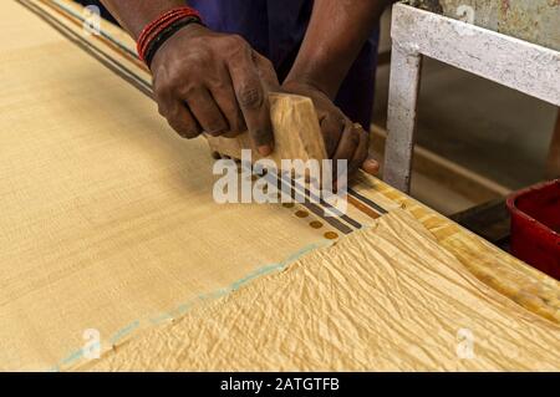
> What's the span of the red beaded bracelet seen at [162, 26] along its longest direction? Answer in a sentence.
The length of the red beaded bracelet seen at [162, 26] is about 2.6 inches.
